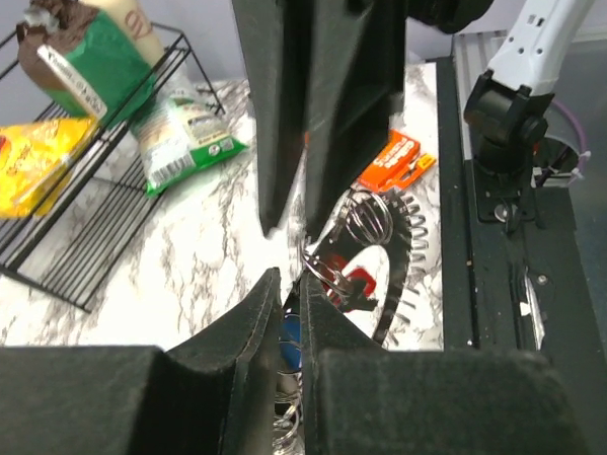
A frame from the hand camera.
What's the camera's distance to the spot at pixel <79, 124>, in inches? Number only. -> 21.4
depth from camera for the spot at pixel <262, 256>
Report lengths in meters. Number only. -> 0.570
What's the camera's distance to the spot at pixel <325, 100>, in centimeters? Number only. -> 13.4
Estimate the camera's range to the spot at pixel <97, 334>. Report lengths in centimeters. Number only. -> 56.2
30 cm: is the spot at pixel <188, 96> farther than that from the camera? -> Yes.
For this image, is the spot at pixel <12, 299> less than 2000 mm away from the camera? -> Yes.
